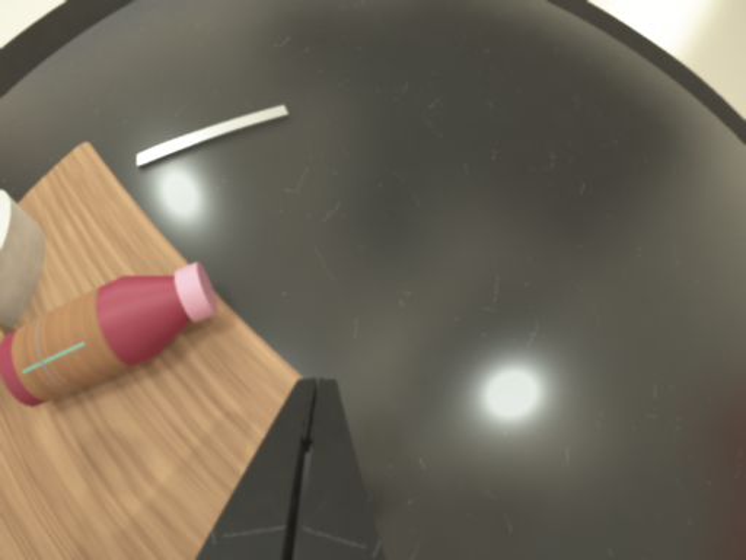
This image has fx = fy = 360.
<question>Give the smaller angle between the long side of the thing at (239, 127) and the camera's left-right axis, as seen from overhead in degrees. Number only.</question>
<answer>24</answer>
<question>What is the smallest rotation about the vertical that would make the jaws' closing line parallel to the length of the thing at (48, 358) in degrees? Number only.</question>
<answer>24</answer>
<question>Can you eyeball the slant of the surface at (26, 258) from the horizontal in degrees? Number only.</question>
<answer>90</answer>
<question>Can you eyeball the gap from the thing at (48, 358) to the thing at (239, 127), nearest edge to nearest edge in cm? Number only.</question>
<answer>12.1</answer>
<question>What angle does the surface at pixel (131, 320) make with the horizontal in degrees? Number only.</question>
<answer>36</answer>
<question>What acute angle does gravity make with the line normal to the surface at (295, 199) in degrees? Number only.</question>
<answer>0</answer>
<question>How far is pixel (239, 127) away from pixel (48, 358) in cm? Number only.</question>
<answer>21.8</answer>
